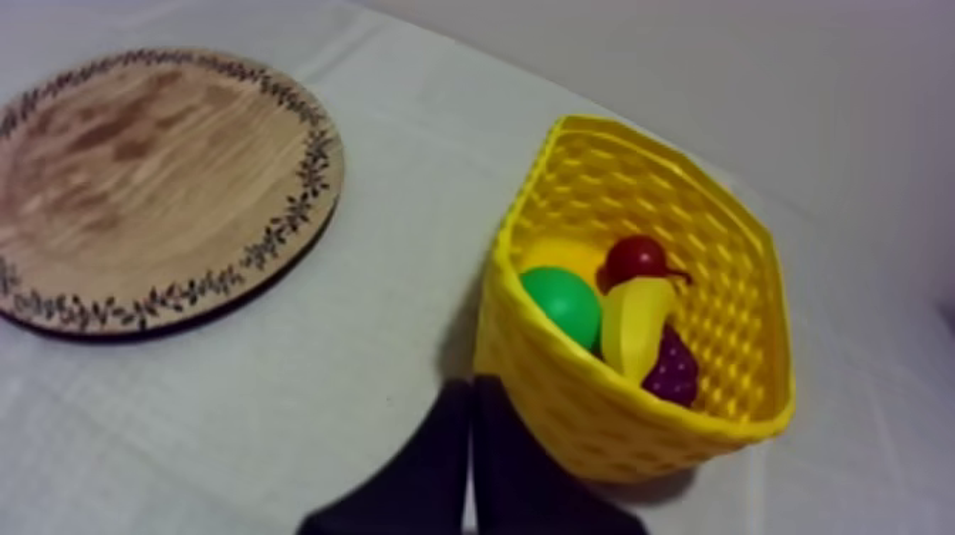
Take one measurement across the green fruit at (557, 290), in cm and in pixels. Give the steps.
Actual size: about 5.0 cm
Edge pixels: (535, 268), (599, 331)
Apparent size = sqrt((599 - 535)^2 + (331 - 268)^2) = 90 px
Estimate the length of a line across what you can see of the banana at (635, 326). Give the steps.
Actual size: about 3.5 cm
Edge pixels: (602, 316), (661, 335)
Apparent size = sqrt((661 - 602)^2 + (335 - 316)^2) = 62 px
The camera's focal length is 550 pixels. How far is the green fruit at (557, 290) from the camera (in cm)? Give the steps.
Depth = focal length * actual size / apparent size = 550 * 5.0 / 90 = 30.6 cm
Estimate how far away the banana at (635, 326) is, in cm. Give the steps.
Depth = focal length * actual size / apparent size = 550 * 3.5 / 62 = 31.0 cm
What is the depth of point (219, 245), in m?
0.302
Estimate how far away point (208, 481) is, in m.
0.221
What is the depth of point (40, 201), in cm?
27.3
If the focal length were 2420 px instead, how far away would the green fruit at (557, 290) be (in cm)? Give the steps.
Depth = focal length * actual size / apparent size = 2420 * 5.0 / 90 = 134.4 cm
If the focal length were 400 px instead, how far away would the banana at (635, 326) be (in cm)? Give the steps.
Depth = focal length * actual size / apparent size = 400 * 3.5 / 62 = 22.6 cm
